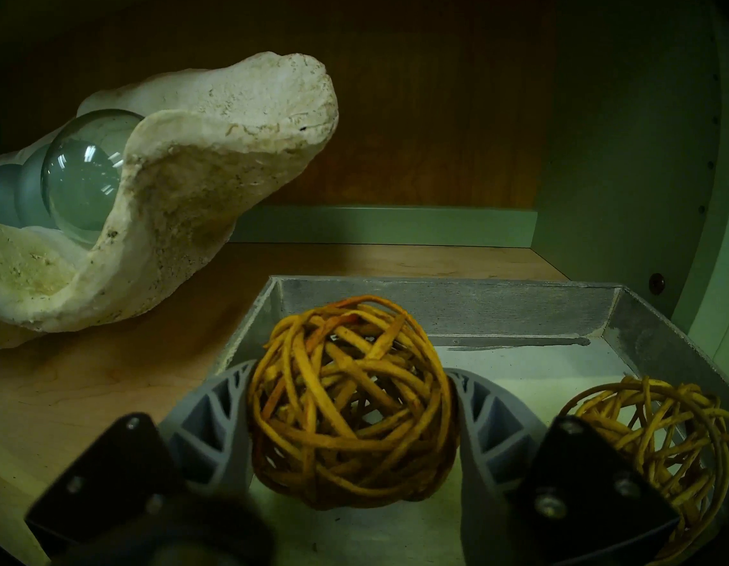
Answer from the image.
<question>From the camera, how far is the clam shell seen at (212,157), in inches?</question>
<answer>roughly 5.6 in</answer>
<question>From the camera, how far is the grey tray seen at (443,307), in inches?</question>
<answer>roughly 8.9 in</answer>
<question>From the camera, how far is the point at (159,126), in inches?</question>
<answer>roughly 4.6 in</answer>
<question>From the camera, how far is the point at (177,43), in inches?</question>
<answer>roughly 13.0 in</answer>
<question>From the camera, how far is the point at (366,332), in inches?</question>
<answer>roughly 4.3 in</answer>
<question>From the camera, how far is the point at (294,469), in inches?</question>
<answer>roughly 3.4 in</answer>
